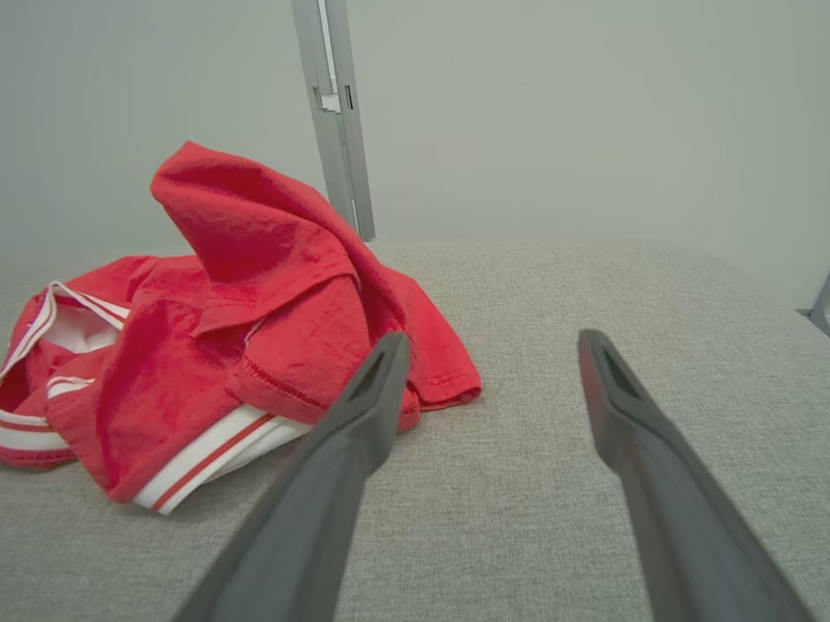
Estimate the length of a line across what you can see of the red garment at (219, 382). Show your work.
Actual size ≈ 15.9 cm
Endpoints: (110, 496), (359, 239)
Apparent size = √((359 - 110)² + (496 - 239)²) = 358 px
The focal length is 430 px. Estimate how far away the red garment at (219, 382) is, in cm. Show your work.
Distance from the camera = focal length · actual size / apparent size = 430 · 15.9 / 358 = 19.1 cm
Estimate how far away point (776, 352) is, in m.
0.311
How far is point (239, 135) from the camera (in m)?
0.627
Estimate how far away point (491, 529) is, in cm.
19.5
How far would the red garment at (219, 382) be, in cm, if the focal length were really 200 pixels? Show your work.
Distance from the camera = focal length · actual size / apparent size = 200 · 15.9 / 358 = 8.9 cm
